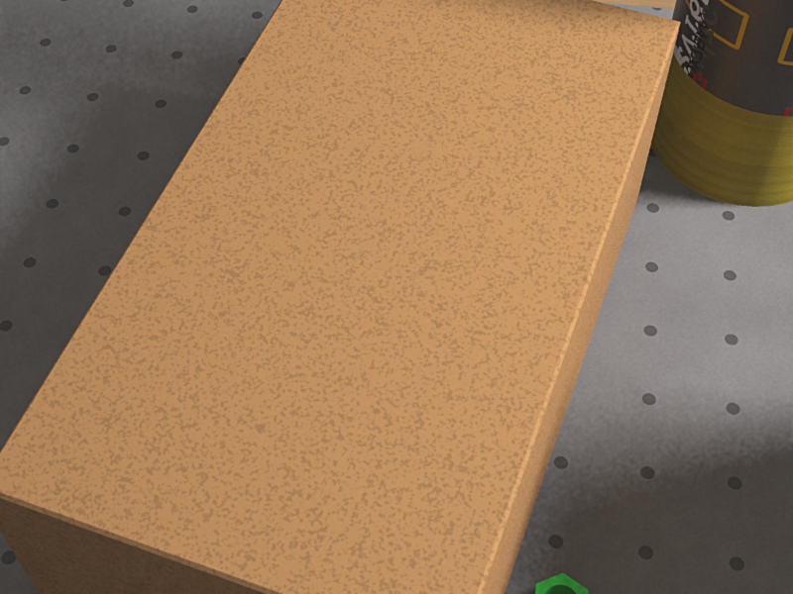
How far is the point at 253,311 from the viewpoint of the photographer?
0.898ft

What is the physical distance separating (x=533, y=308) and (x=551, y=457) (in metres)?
0.075

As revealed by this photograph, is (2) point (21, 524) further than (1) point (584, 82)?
No

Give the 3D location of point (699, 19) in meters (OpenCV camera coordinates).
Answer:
(0.084, -0.077, 0.347)

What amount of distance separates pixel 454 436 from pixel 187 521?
56 mm

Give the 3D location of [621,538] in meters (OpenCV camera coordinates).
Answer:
(0.058, 0.062, 0.323)

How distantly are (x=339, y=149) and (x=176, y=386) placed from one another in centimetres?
7.4

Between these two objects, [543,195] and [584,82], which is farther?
[584,82]

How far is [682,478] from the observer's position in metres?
0.332

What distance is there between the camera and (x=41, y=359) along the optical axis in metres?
0.354

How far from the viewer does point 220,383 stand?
0.863 ft

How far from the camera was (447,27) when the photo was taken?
32.6 cm

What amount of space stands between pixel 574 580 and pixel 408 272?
0.090 m

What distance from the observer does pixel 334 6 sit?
33.0cm

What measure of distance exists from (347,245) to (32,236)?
0.451 ft

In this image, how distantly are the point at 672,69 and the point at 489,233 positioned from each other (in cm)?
11.7

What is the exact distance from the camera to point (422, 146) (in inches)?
11.88

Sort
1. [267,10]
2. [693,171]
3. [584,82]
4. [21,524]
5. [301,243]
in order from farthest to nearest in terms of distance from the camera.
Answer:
[267,10], [693,171], [584,82], [301,243], [21,524]

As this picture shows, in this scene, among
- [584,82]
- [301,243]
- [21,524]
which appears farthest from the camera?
[584,82]

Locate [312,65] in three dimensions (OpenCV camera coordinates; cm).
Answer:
(-2.1, -5.8, 31.7)

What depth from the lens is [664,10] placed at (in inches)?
17.23

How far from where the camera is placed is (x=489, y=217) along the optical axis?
0.289 metres

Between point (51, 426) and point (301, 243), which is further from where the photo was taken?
point (301, 243)
